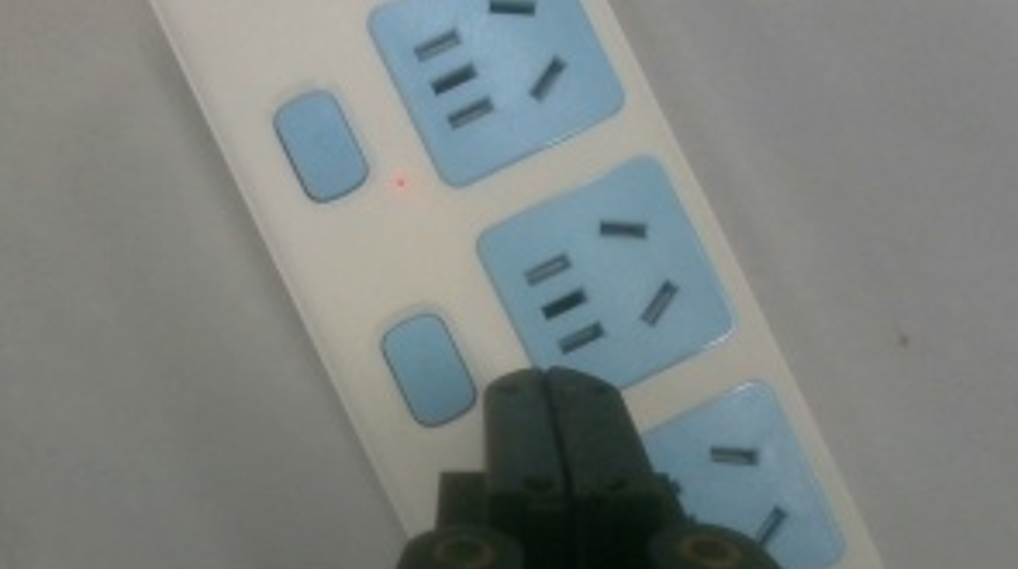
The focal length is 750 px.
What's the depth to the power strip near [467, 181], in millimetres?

126 millimetres

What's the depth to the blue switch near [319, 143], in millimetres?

126 millimetres

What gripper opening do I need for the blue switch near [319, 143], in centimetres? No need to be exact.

1 centimetre

